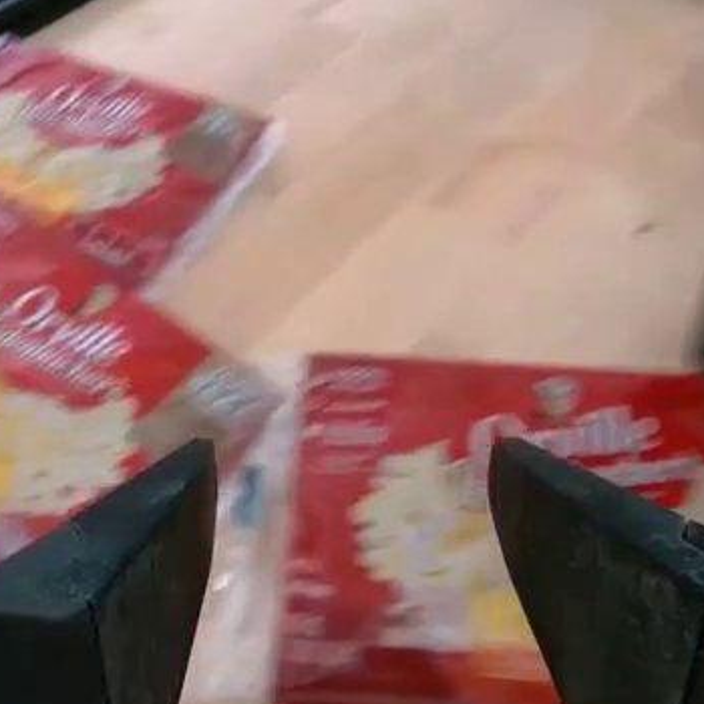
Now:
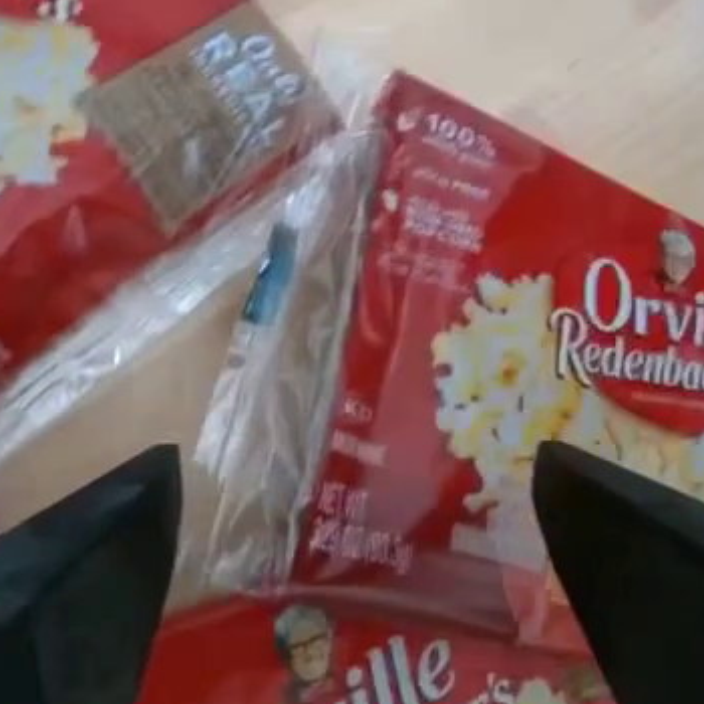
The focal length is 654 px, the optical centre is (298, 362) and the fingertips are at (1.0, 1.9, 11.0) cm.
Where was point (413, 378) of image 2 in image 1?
[342, 534]
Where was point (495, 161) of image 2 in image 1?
[389, 382]
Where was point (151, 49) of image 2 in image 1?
[164, 395]
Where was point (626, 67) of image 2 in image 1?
[505, 279]
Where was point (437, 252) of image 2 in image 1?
[350, 452]
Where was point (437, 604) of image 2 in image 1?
[380, 694]
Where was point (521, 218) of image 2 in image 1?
[414, 410]
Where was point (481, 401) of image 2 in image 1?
[397, 539]
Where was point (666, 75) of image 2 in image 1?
[542, 272]
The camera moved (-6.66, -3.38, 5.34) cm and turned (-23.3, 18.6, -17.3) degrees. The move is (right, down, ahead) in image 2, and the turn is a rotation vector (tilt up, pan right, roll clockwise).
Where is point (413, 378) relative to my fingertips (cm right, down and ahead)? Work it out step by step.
Match in image 1: (342, 534)
Lens distortion: small
Corrected for the turn = (342, 534) rotated by (23.3, -18.6, 17.3) degrees = (114, 239)
Parallax in x = 114 - 413 = -299 px
Pixels from centre = 114 - 298 = -184 px
Depth = (focal length * move right - pixels from centre * move ahead) / parallax = (654 * (-6.66) - (-184) * 5.34) / (-299) = (-4355.64 - (-982.56)) / (-299) = -3373.08 / (-299) = 11.3 cm
Right of the camera = (x - centre x) * depth / focal length = (413 - 298) * 11.3 / 654 = 2.0 cm
Down from the camera = (y - centre y) * depth / focal length = (378 - 362) * 11.3 / 654 = 0.3 cm
From the fingertips = (right, down, depth) - fingertips = (2.0, 0.3, 11.3) - (1.0, 1.9, 11.0) = (1.0, -1.6, 0.3) cm
Is that point where the fingertips would close? maybe
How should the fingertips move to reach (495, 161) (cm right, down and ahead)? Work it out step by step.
Match in image 1: (389, 382)
Lens distortion: small
Corrected for the turn = (389, 382) rotated by (23.3, -18.6, 17.3) degrees = (206, 100)
Parallax in x = 206 - 495 = -289 px
Pixels from centre = 206 - 298 = -92 px
Depth = (focal length * move right - pixels from centre * move ahead) / parallax = (654 * (-6.66) - (-92) * 5.34) / (-289) = (-4355.64 - (-491.28)) / (-289) = -3864.36 / (-289) = 13.4 cm
Right of the camera = (x - centre x) * depth / focal length = (495 - 298) * 13.4 / 654 = 4.0 cm
Down from the camera = (y - centre y) * depth / focal length = (161 - 362) * 13.4 / 654 = -4.1 cm
From the fingertips = (right, down, depth) - fingertips = (4.0, -4.1, 13.4) - (1.0, 1.9, 11.0) = (3.0, -6.0, 2.4) cm
Is that point where the fingertips would close? no
